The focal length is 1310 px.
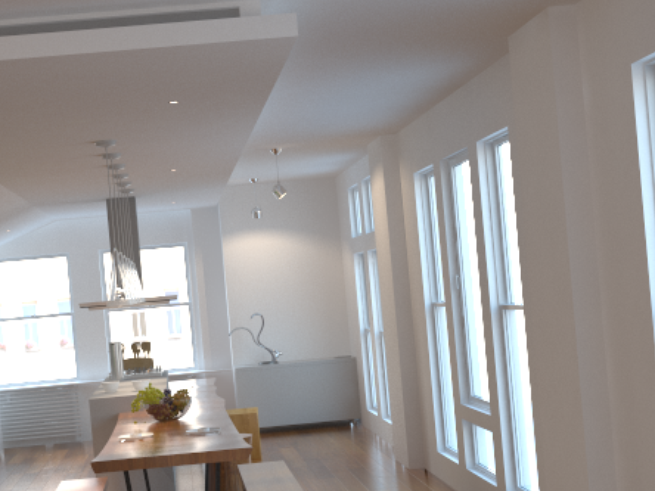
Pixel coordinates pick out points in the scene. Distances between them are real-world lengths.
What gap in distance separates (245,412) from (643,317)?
24.0ft

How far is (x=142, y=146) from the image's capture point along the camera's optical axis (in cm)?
825

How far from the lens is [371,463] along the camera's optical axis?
11075 mm

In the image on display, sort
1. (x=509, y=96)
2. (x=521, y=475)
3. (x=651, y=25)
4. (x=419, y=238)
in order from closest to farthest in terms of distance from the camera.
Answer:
1. (x=651, y=25)
2. (x=509, y=96)
3. (x=521, y=475)
4. (x=419, y=238)

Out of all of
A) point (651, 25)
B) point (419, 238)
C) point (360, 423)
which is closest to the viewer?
point (651, 25)

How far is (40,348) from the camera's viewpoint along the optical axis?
1474 centimetres

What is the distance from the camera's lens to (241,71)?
577cm

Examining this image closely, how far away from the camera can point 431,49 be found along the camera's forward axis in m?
6.79

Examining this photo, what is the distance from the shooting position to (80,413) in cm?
1467

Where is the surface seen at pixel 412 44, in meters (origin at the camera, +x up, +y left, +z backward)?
(0.99, -0.41, -6.60)

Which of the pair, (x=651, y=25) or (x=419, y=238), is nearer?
(x=651, y=25)

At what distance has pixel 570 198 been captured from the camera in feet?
19.5

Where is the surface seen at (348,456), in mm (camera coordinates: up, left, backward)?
(-1881, -188, -11645)

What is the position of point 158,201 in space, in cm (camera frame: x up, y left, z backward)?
(45, 170, -1312)

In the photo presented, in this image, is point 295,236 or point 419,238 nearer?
point 419,238

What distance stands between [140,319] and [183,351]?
2.03ft

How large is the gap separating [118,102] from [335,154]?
18.6 ft

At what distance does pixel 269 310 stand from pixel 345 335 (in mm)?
895

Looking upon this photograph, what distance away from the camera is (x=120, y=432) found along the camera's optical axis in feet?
27.7

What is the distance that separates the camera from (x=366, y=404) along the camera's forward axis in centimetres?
1361

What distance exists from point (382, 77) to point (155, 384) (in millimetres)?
4384

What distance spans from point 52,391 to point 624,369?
1002 cm
